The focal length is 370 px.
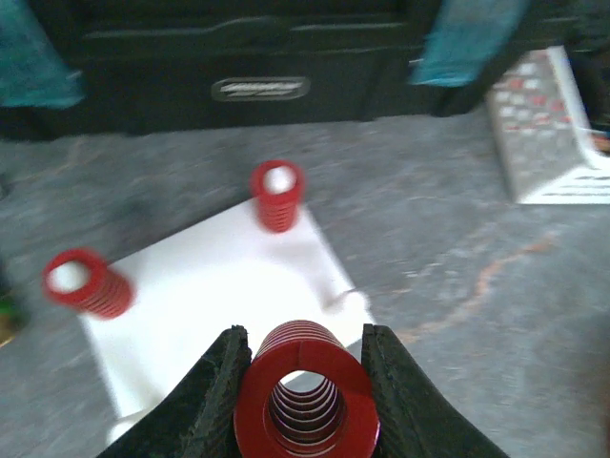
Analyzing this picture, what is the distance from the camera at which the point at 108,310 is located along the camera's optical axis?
213 mm

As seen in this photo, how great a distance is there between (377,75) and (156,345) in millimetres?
236

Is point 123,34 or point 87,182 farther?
point 87,182

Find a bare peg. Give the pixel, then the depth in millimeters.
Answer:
(345, 301), 250 millimeters

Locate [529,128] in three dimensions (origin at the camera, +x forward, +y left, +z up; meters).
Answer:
(0.273, -0.163, 0.078)

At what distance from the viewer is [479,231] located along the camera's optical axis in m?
0.292

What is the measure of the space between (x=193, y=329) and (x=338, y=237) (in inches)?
4.74

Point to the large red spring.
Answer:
(305,396)

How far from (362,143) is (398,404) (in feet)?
0.887

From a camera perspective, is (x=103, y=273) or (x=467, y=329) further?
(x=467, y=329)

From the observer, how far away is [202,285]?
0.245 m

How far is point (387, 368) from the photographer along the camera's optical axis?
0.073m

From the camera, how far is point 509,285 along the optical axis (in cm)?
27.8

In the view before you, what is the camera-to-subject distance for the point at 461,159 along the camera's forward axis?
314 millimetres

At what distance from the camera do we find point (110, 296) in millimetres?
205

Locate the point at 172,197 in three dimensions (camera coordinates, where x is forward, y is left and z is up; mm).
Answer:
(281, 105, 27)

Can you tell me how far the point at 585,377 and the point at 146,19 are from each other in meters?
0.361

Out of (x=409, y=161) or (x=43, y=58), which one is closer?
(x=43, y=58)

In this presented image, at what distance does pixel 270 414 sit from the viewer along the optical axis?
8.4 cm
